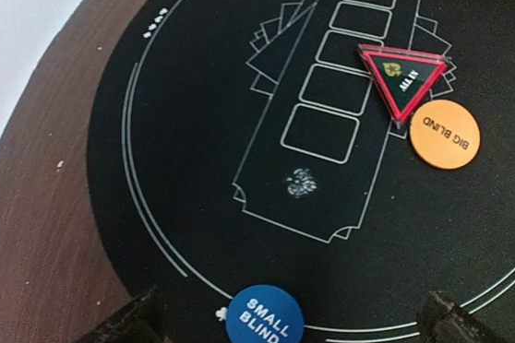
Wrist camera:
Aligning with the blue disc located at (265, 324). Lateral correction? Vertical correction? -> 2 cm left and 8 cm down
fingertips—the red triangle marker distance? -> about 17 cm
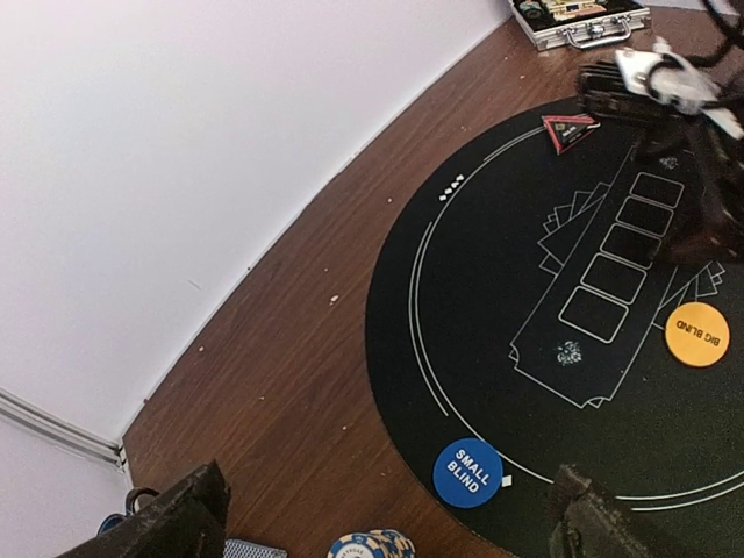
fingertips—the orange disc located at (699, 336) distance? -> about 24 cm
